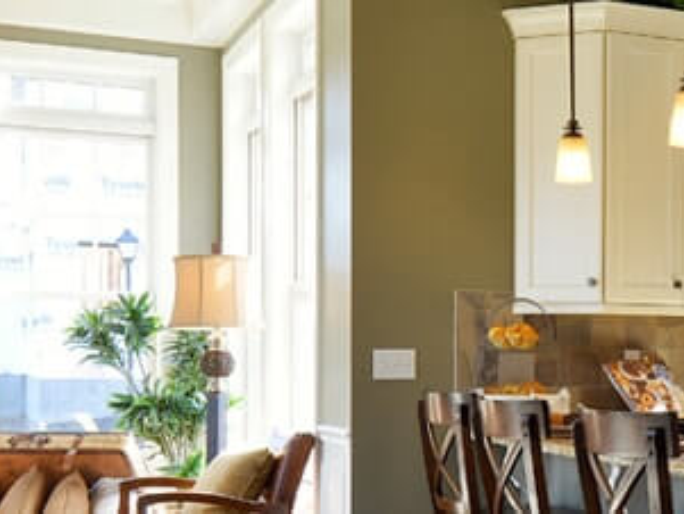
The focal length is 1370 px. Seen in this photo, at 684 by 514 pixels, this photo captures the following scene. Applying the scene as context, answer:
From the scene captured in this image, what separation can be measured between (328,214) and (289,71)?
1415 mm

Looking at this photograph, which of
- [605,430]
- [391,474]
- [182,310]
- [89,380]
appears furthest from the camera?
[89,380]

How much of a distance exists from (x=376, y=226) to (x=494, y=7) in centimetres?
97

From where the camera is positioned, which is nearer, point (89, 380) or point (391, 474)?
point (391, 474)

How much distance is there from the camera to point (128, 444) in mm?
5120

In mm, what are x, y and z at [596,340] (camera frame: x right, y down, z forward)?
(990, 324, 5298)

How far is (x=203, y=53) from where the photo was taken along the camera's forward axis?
7.57 m

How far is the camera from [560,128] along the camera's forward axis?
5.05 meters

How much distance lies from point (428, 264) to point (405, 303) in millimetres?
168

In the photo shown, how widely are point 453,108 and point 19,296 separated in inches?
121

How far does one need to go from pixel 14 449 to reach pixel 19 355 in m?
2.26

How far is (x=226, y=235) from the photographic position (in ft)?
24.5

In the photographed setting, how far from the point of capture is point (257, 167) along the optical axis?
6.86 meters

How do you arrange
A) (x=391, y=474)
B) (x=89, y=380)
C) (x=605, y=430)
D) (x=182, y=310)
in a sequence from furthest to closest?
(x=89, y=380), (x=182, y=310), (x=391, y=474), (x=605, y=430)

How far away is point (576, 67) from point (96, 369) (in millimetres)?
3410

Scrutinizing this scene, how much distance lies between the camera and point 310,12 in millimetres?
5946

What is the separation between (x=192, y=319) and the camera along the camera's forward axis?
19.4 feet

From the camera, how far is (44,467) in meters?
5.05

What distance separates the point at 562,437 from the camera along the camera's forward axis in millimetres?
4004

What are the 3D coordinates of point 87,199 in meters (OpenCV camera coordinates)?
(-1.33, -0.31, 7.43)

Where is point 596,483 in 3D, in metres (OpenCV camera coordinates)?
(0.61, 0.54, 3.25)

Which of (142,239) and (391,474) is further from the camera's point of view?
(142,239)

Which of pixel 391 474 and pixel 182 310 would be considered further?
pixel 182 310
